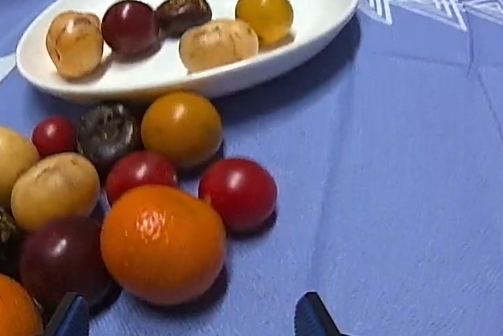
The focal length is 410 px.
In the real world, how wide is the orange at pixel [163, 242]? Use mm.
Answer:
The width across the orange at pixel [163, 242] works out to 45 millimeters.
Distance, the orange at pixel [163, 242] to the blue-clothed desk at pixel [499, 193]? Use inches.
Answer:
The estimated distance from the blue-clothed desk at pixel [499, 193] to the orange at pixel [163, 242] is 6.0 inches.
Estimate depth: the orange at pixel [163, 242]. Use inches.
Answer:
From where the picture was taken, the orange at pixel [163, 242] is about 5.3 inches away.
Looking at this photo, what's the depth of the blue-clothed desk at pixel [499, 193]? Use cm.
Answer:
The blue-clothed desk at pixel [499, 193] appears at a camera distance of 15.1 centimeters.
